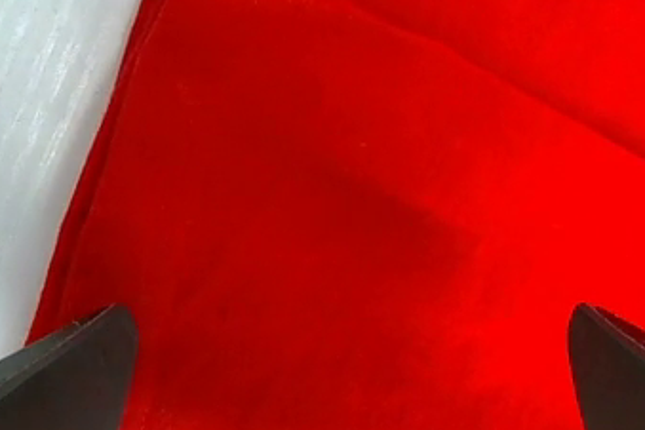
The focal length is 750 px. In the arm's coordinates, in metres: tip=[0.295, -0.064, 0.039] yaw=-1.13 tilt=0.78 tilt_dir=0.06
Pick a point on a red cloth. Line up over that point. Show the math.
Red cloth: pixel (510, 46)
Spot straight below the gripper: (306, 304)
Gap right in the picture ≈ 0.051 m
Gap up in the picture ≈ 0.058 m
Picture right, in the arm's axes = (cos(yaw), sin(yaw)) = (cos(-1.13), sin(-1.13)) = (0.427, -0.904)
Picture up, in the arm's axes = (-sin(yaw), cos(yaw)) = (0.904, 0.427)
Move = gap right × picture right + gap up × picture up = 0.051 × (0.427, -0.904) + 0.058 × (0.904, 0.427) = (0.074, -0.021) m
Target = tip + move = (0.295, -0.064) + (0.074, -0.021) = (0.369, -0.085) m
Length of the move = √(0.074² + (-0.021)²) = 0.077 m
Lined up before the move (within 0.02 m)? 0.077 ≥ 0.02, so no
